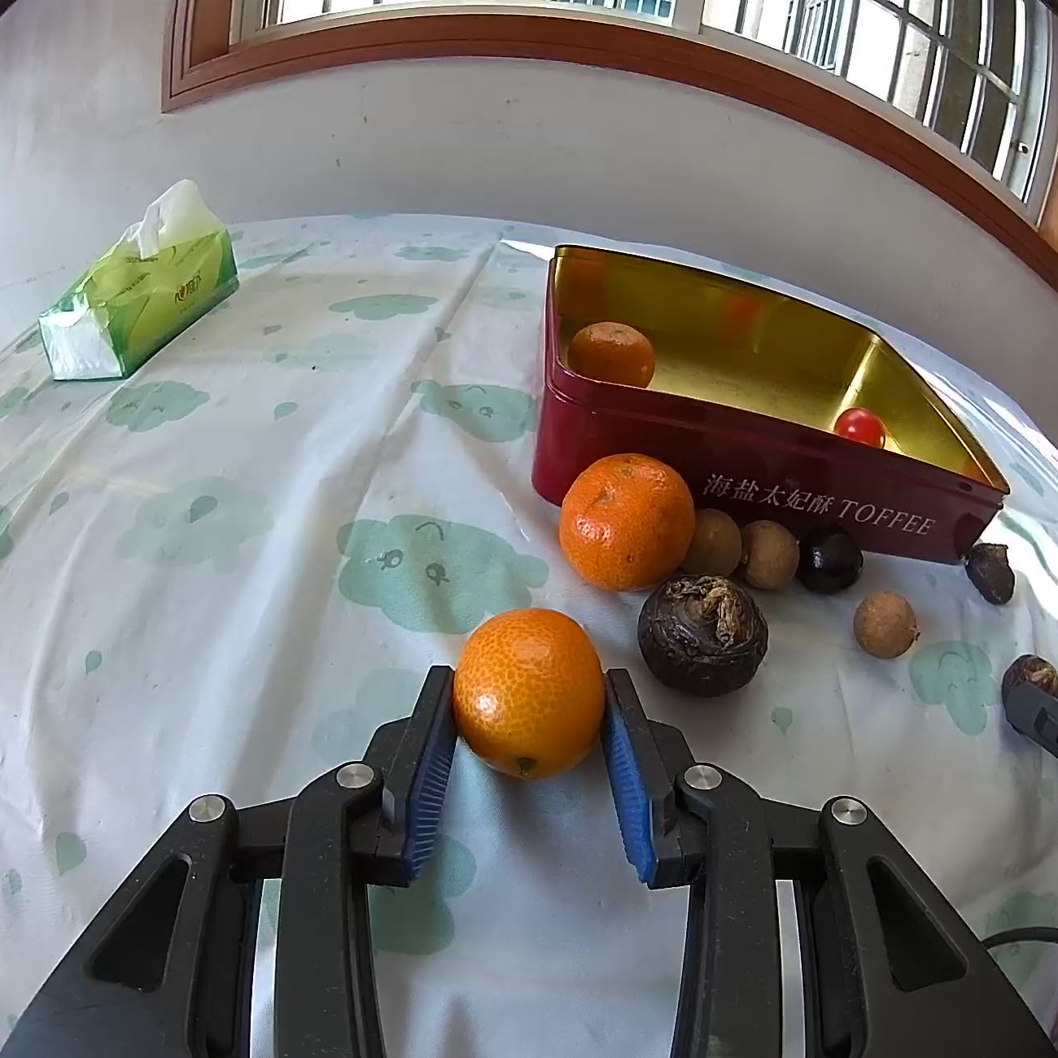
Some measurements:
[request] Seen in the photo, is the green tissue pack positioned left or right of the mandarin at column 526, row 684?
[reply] left
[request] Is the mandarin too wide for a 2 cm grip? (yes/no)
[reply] yes
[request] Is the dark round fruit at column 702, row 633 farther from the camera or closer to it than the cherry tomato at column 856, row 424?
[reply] closer
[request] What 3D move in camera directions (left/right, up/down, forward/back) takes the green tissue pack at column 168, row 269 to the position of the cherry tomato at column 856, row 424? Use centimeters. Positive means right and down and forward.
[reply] (40.4, 11.5, -0.8)
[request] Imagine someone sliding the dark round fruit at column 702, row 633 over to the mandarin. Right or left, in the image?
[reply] left
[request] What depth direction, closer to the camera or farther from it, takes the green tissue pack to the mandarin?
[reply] closer
